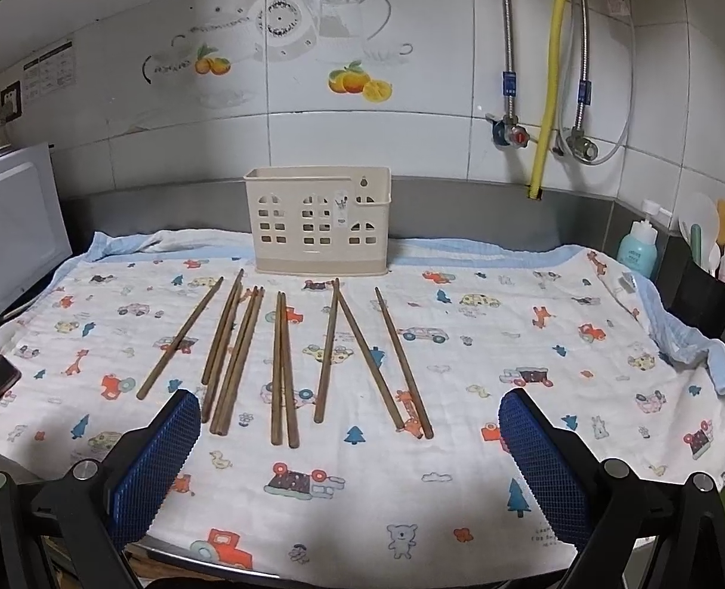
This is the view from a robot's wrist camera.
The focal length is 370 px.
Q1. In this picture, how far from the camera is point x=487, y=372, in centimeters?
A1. 35.4 centimeters from the camera.

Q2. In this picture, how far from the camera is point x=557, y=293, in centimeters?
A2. 48.4 centimeters from the camera.

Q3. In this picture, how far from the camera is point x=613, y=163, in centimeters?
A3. 55.5 centimeters from the camera.

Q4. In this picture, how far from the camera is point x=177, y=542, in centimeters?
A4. 18.8 centimeters from the camera.

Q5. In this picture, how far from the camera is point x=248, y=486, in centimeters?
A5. 23.9 centimeters from the camera.

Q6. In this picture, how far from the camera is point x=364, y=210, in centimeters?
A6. 47.6 centimeters from the camera.

